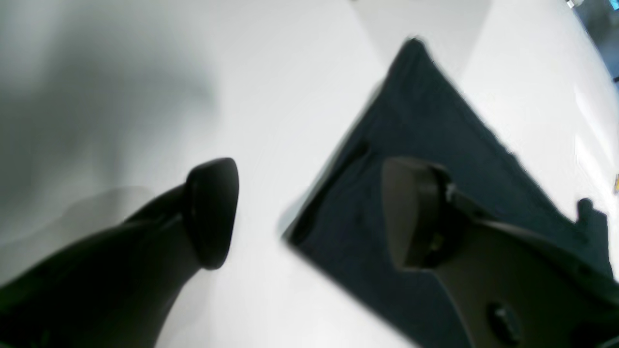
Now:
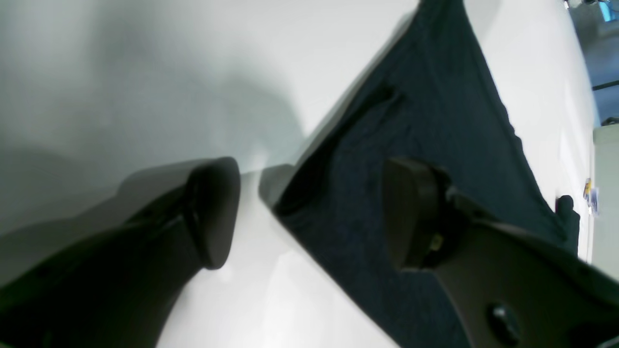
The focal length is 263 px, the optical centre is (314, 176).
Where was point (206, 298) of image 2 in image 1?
[245, 311]
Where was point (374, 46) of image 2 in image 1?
[351, 113]
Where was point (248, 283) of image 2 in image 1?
[272, 300]
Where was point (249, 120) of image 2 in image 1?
[262, 189]
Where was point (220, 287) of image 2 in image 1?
[253, 303]
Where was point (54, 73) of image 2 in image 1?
[152, 185]
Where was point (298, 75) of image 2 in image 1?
[293, 150]
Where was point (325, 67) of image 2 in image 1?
[313, 140]
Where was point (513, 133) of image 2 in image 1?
[505, 151]
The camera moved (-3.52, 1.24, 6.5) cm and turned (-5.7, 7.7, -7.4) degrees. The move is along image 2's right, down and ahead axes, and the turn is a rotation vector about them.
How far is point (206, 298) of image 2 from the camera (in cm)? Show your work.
Match in image 1: (245, 311)
Lens distortion: small
With the camera's turn undone = (245, 311) rotated by (5.7, -7.7, 7.4) degrees = (194, 273)
Disparity in y = 273 - 298 = -25 px
Pixels from centre = 273 - 176 = 97 px
Depth = (focal length * move down - pixels from centre * move ahead) / disparity = (263 * 1.24 - 97 * 6.5) / (-25) = (326.12 - 630.5) / (-25) = -304.38 / (-25) = 12.2 cm
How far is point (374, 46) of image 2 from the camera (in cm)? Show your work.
Match in image 1: (351, 113)
Lens distortion: small
With the camera's turn undone = (351, 113) rotated by (5.7, -7.7, 7.4) degrees = (326, 89)
Disparity in x = 326 - 374 = -48 px
Pixels from centre = 326 - 314 = 12 px
Depth = (focal length * move right - pixels from centre * move ahead) / disparity = (263 * (-3.52) - 12 * 6.5) / (-48) = (-925.76 - 78) / (-48) = -1003.76 / (-48) = 20.9 cm
